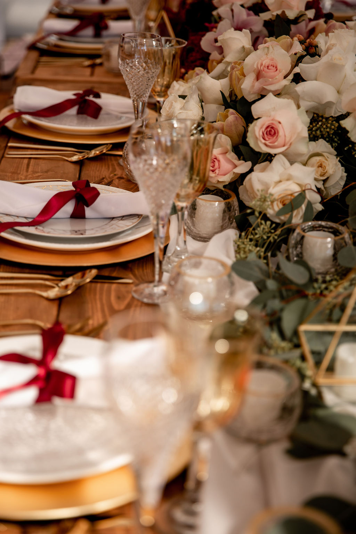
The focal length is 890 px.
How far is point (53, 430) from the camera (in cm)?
87.1
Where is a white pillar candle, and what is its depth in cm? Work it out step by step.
Position in the image: (263, 398)
Edge pixels: (252, 429), (272, 369)
Apparent size = √((272 - 252)² + (429 - 369)²) = 63 px
Real size ≈ 6.3 cm
Depth = focal length · real size / apparent size = 890 · 6.3 / 63 = 89.0 cm
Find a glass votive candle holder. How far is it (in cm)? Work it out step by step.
Position in the image: (268, 402)
Edge pixels: (254, 442), (283, 362)
Apparent size = √((283 - 254)² + (442 - 362)²) = 85 px
Real size ≈ 8.5 cm
Depth = focal length · real size / apparent size = 890 · 8.5 / 85 = 89.0 cm
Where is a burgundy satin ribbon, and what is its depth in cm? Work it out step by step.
Position in the image: (81, 25)
Edge pixels: (28, 45), (105, 20)
Apparent size = √((105 - 28)² + (45 - 20)²) = 81 px
Real size ≈ 22.3 cm
Depth = focal length · real size / apparent size = 890 · 22.3 / 81 = 245.0 cm
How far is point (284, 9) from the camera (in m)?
1.588
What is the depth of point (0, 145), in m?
1.658
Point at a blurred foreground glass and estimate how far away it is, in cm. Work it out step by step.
Position in the image: (151, 395)
Edge pixels: (148, 310), (153, 522)
Apparent size = √((153 - 148)² + (522 - 310)²) = 212 px
Real size ≈ 19.2 cm
Depth = focal length · real size / apparent size = 890 · 19.2 / 212 = 80.6 cm
